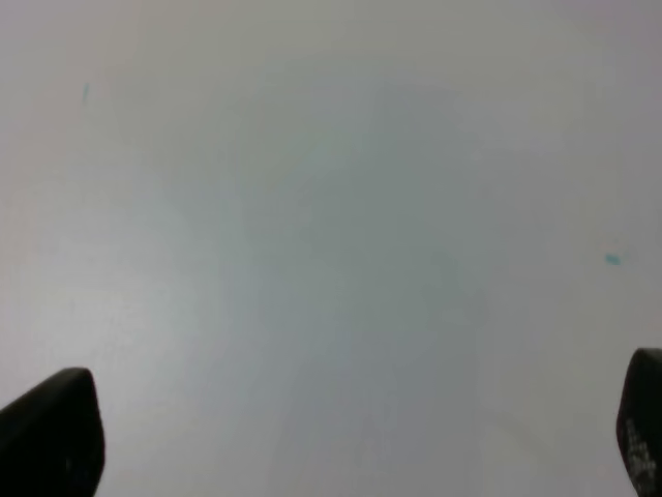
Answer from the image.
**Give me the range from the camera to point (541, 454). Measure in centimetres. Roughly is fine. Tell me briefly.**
Measured from the camera, point (541, 454) is 35 centimetres away.

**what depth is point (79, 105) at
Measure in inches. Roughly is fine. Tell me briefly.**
Point (79, 105) lies at roughly 17 inches from the camera.

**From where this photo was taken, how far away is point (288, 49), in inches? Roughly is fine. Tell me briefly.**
Along the camera's viewing axis, point (288, 49) is 18 inches out.

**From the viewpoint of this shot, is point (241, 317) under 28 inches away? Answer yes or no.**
Yes.

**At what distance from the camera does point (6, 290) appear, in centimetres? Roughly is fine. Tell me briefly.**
Along the camera's viewing axis, point (6, 290) is 37 centimetres out.

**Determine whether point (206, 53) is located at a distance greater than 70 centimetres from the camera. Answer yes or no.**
No.

